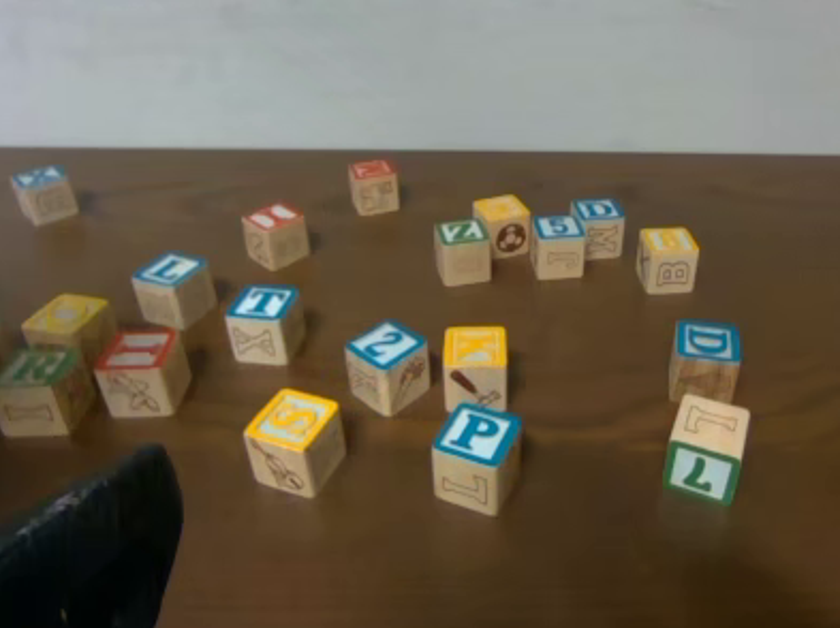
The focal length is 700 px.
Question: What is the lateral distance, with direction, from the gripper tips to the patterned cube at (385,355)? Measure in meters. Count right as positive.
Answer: -0.065

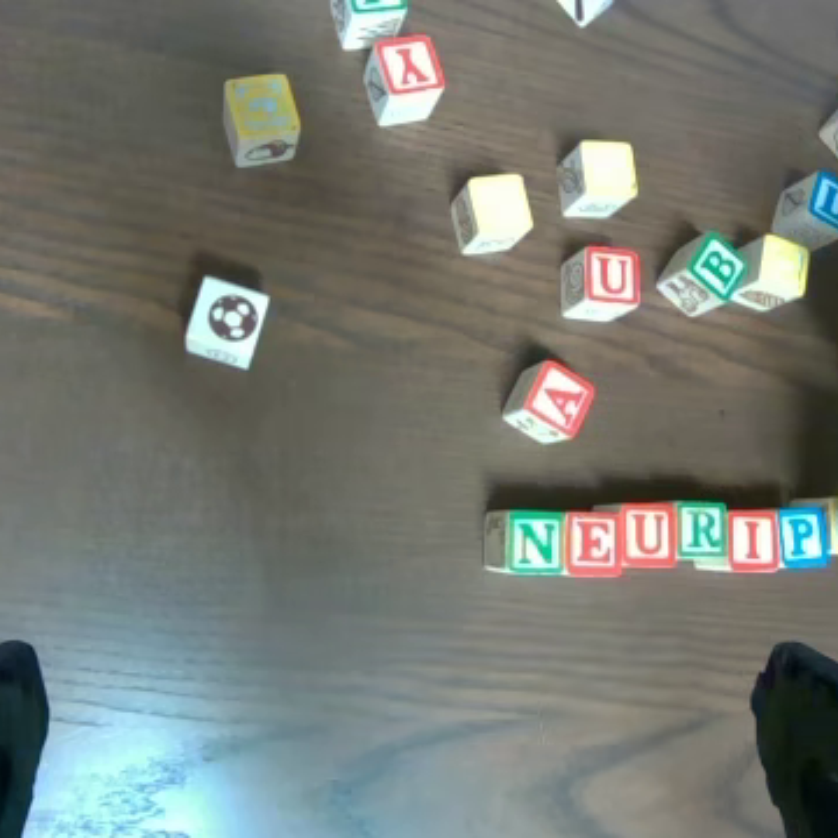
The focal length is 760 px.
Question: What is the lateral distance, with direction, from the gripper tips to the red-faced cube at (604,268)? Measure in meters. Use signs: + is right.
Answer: +0.108

